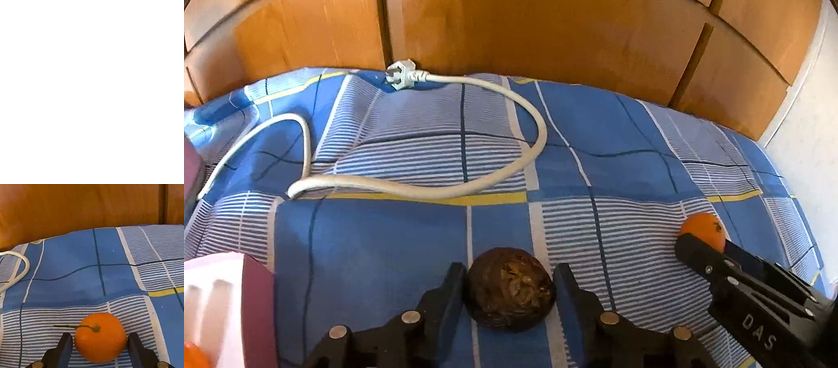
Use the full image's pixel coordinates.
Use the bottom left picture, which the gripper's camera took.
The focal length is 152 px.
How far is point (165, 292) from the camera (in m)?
0.15
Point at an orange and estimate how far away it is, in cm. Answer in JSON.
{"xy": [100, 338], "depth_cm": 10.0}
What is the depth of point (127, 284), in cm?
15.9
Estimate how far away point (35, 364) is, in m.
0.07
